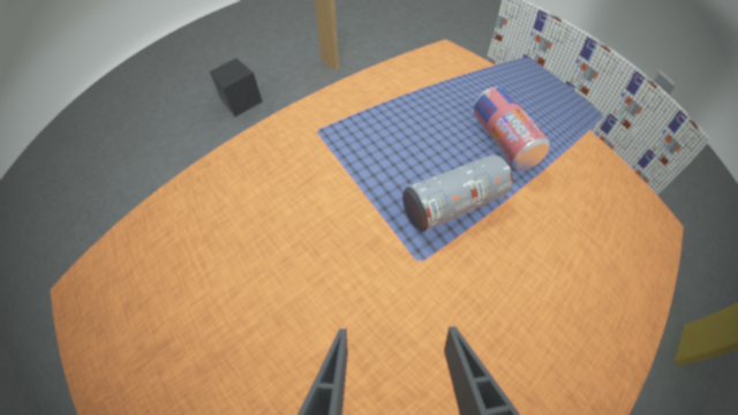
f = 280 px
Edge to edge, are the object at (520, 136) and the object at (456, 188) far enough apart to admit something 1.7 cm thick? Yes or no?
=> yes
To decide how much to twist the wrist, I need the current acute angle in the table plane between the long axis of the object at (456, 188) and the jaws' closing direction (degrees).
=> approximately 24 degrees
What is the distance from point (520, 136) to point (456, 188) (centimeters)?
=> approximately 13.6 cm
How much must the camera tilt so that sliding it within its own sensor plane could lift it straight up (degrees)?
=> approximately 59 degrees
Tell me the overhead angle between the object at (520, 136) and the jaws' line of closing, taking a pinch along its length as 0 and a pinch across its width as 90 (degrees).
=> approximately 73 degrees
